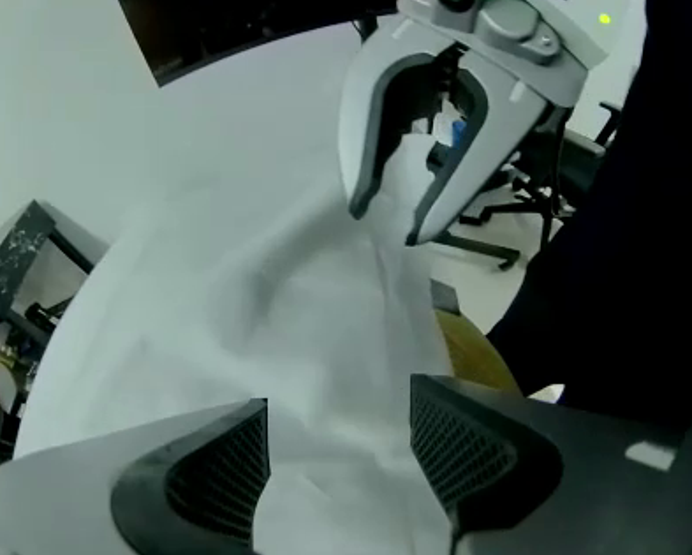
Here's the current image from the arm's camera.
**Given 46 cm, is point (x=469, y=293) nearer the camera than that? True or false?**
false

**Given 5.9 cm, is point (x=434, y=192) nearer the camera than that? True or false?**
false

**Given 5 cm, is point (x=478, y=173) nearer the camera than that? True or false?**
false

**Given 200 cm, is point (x=294, y=57) nearer the camera than that? True or false?**
true

**Given 40 cm, is point (x=113, y=224) nearer the camera than that? True or false?**
false

**Given 50 cm, is point (x=125, y=168) nearer the camera than that? True or false?**
false

**Please give distance of point (x=478, y=173) from point (x=125, y=168). A rough figure will do.**
~116 cm

**What's the camera's distance to point (x=132, y=129)? A rough figure will do.**
~68 cm

